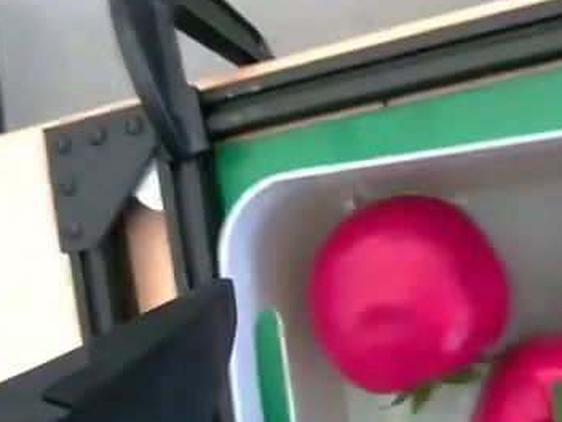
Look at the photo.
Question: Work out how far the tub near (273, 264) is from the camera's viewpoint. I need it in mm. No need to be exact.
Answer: 174

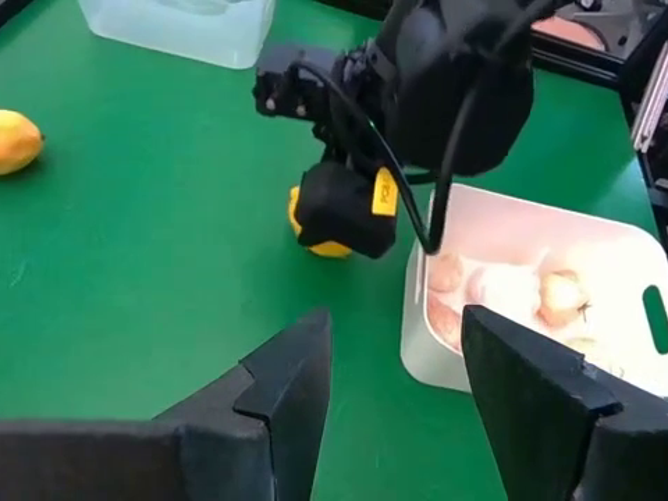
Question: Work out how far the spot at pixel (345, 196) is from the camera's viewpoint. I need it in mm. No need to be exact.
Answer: 253

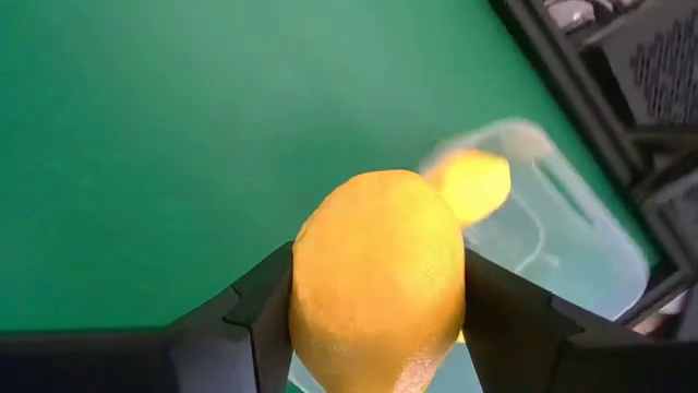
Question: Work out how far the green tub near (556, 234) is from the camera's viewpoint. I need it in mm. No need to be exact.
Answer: 278

